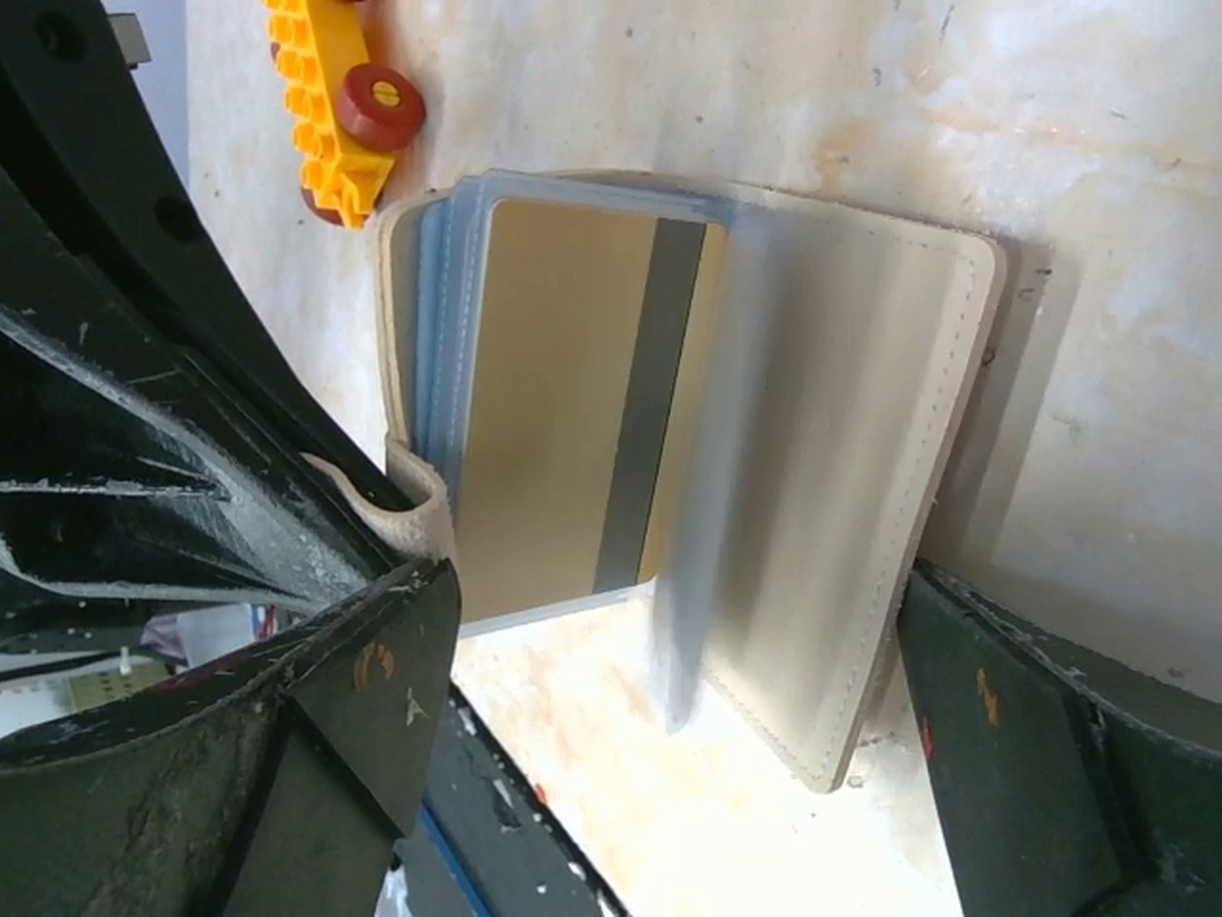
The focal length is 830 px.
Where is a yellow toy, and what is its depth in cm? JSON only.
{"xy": [356, 106], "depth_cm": 27.1}
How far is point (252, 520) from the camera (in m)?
0.143
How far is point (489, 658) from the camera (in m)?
0.288
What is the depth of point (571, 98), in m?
0.220
